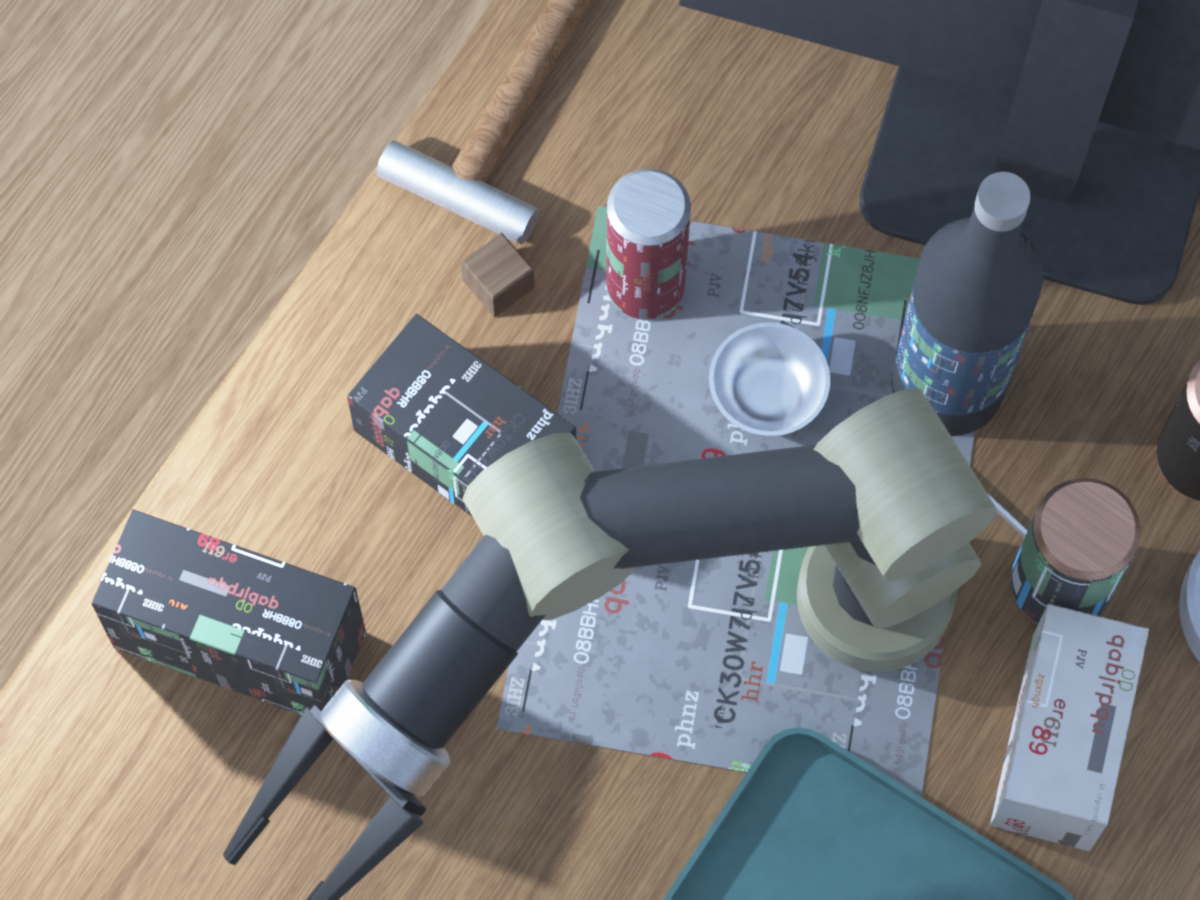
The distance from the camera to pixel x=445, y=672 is 1.85 m.
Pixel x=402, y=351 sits 2.04 m from the camera.
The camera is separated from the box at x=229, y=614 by 1.95 m.
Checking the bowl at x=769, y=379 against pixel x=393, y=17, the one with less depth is the bowl at x=769, y=379.
